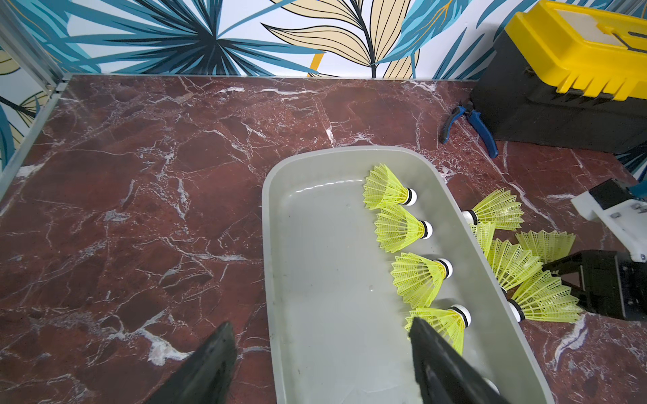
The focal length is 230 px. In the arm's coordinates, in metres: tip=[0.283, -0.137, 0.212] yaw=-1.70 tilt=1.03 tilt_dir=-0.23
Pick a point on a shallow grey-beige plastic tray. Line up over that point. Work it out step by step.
Shallow grey-beige plastic tray: at (340, 344)
Going straight down, the gripper lands at: (294, 342)
Gap right in the picture ≈ 0.054 m
Gap up in the picture ≈ -0.002 m
Picture right, in the arm's axes = (cos(yaw), sin(yaw)) = (cos(-1.70), sin(-1.70)) = (-0.129, -0.992)
Picture up, in the arm's axes = (-sin(yaw), cos(yaw)) = (0.992, -0.129)
Move = gap right × picture right + gap up × picture up = 0.054 × (-0.129, -0.992) + (-0.002) × (0.992, -0.129) = (-0.009, -0.053) m
Target = tip + move = (0.283, -0.137) + (-0.009, -0.053) = (0.274, -0.190) m
Distance to move = √((-0.009)² + (-0.053)²) = 0.054 m
Lined up before moving (within 0.02 m)? 0.054 ≥ 0.02, so no
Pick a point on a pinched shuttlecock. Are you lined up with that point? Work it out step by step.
Pinched shuttlecock: at (385, 192)
Going straight down, the gripper lands at: (294, 342)
Gap right in the picture ≈ 0.115 m
Gap up in the picture ≈ 0.172 m
Picture right, in the arm's axes = (cos(yaw), sin(yaw)) = (cos(-1.70), sin(-1.70)) = (-0.129, -0.992)
Picture up, in the arm's axes = (-sin(yaw), cos(yaw)) = (0.992, -0.129)
Move = gap right × picture right + gap up × picture up = 0.115 × (-0.129, -0.992) + 0.172 × (0.992, -0.129) = (0.156, -0.136) m
Target = tip + move = (0.283, -0.137) + (0.156, -0.136) = (0.439, -0.273) m
Distance to move = √(0.156² + (-0.136)²) = 0.207 m
Lined up (within 0.02 m)? 0.207 ≥ 0.02, so no
